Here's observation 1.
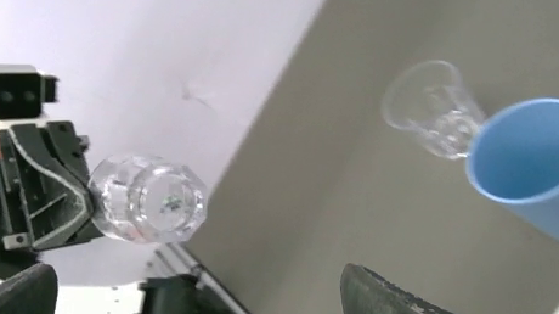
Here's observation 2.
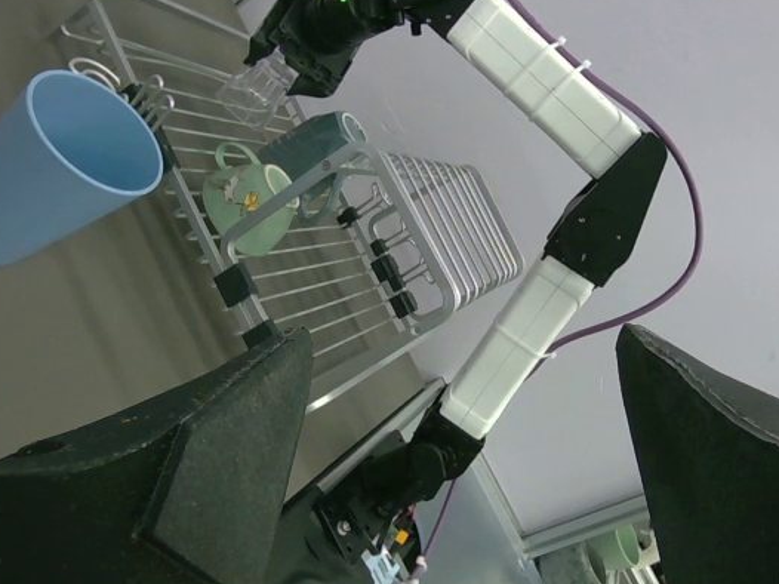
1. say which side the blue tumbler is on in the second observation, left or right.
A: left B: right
A
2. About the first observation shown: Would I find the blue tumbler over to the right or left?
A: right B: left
A
